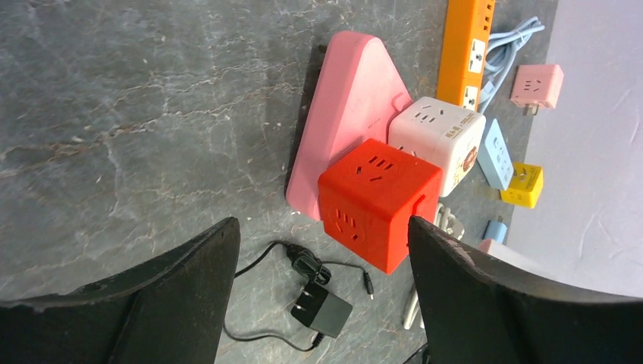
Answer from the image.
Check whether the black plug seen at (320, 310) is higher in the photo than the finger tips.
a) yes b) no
b
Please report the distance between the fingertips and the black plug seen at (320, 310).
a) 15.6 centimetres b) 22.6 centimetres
a
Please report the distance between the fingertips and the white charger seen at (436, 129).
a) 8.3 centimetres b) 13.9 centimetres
b
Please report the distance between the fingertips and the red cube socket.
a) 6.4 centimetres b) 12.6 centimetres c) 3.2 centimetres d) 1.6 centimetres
a
